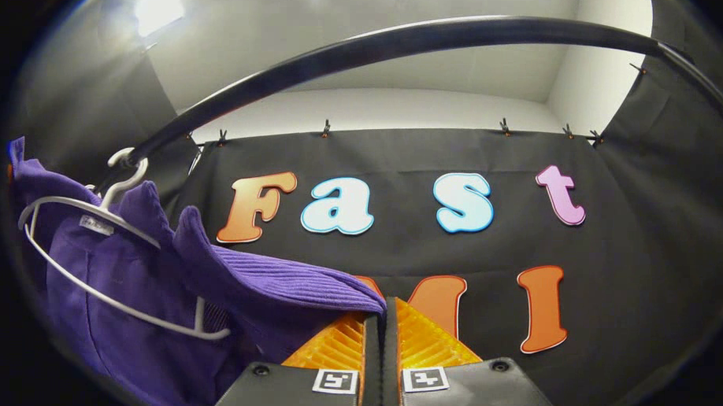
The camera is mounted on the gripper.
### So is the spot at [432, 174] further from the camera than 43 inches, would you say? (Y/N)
N

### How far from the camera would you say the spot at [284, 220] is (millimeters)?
679 millimeters

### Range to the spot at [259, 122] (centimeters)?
116.1 centimeters

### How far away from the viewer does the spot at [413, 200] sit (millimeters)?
663 millimeters

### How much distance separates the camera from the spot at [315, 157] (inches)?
31.1 inches

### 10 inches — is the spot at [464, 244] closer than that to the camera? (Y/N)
N

